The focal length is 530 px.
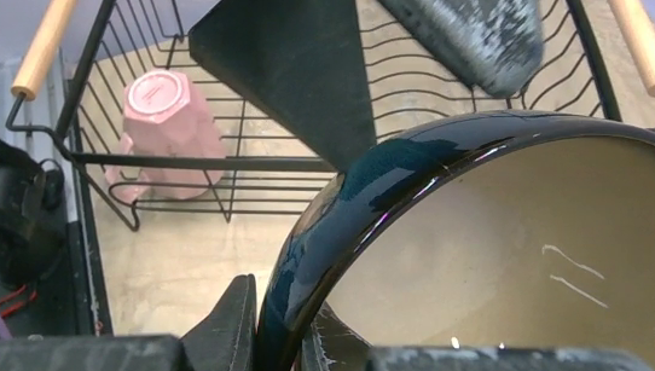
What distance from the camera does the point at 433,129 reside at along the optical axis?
0.377 feet

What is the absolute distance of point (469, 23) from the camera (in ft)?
0.280

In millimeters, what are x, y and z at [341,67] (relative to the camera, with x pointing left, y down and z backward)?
(-5, -41, -180)

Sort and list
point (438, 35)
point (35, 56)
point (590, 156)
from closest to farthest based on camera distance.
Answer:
point (438, 35) < point (590, 156) < point (35, 56)

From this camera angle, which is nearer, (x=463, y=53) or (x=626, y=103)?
(x=463, y=53)

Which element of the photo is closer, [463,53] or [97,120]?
[463,53]

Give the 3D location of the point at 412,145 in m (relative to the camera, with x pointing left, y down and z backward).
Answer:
(-0.017, -0.008, -0.110)

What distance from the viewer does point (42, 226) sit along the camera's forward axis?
479 mm

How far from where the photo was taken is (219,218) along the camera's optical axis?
1.738ft

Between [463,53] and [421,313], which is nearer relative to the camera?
[463,53]

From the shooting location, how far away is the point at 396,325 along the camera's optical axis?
0.158 m

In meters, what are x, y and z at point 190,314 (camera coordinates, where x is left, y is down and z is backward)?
(0.126, 0.118, -0.478)

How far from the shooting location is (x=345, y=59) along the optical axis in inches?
7.10

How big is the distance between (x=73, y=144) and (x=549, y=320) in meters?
0.411

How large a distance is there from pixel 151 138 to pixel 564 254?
35.9 centimetres

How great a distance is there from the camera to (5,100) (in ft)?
1.979

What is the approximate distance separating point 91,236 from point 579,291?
47.2 centimetres

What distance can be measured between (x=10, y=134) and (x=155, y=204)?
0.684 feet

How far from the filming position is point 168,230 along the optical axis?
522 millimetres

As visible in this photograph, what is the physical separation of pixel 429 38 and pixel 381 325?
9.4 cm

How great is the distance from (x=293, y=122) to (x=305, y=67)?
20 mm

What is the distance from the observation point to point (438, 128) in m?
0.115

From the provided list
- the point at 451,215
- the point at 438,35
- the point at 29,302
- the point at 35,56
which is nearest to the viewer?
the point at 438,35
